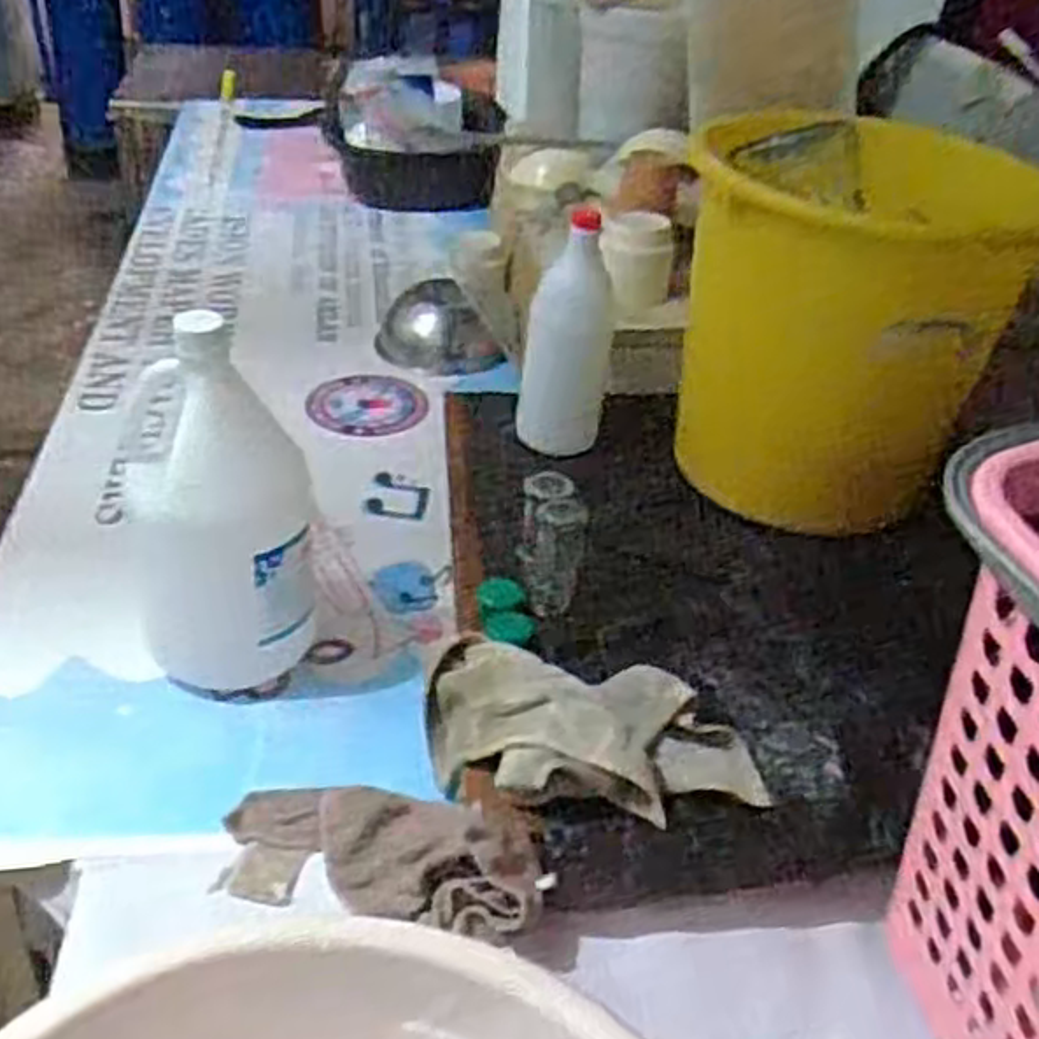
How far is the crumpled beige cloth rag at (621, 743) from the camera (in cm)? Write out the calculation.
Edge pixels: (425, 721), (760, 772)
Real span ~ 25.3 cm
Span in pixels = sqrt((760 - 425)**2 + (772 - 721)**2) = 339 px
Focal length ~ 1130 px
Distance = focal length * real span / span in pixels = 1130 * 25.3 / 339 = 84.3 cm
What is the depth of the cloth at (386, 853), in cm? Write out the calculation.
Edge pixels: (226, 828), (555, 878)
Real span ~ 23.9 cm
Span in pixels = sqrt((555 - 226)**2 + (878 - 828)**2) = 333 px
Distance = focal length * real span / span in pixels = 1130 * 23.9 / 333 = 81.1 cm
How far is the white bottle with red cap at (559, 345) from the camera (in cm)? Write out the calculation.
Edge pixels: (585, 205), (554, 456)
Real span ~ 26.1 cm
Span in pixels = sqrt((585 - 554)**2 + (456 - 205)**2) = 253 px
Distance = focal length * real span / span in pixels = 1130 * 26.1 / 253 = 116.6 cm
